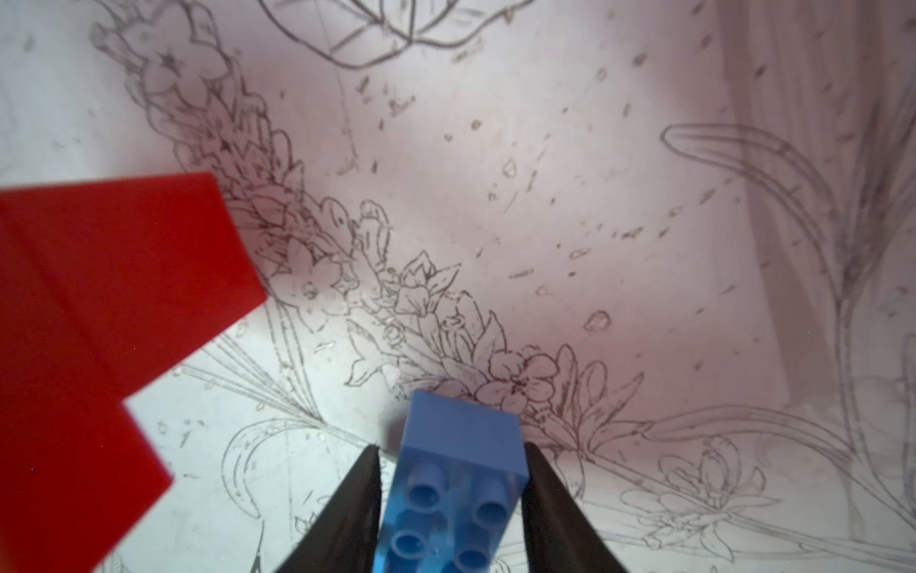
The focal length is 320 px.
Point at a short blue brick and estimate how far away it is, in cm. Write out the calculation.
Position in the image: (459, 482)
Opposite edges: (393, 481), (513, 510)
Size in pixels = √((513 - 393)² + (510 - 481)²) = 123 px
Actual size ≈ 2.8 cm
Distance = focal length × actual size / size in pixels = 320 × 2.8 / 123 = 7.3 cm
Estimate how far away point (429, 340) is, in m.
0.088
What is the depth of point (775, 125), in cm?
6.8
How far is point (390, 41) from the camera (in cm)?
6.6
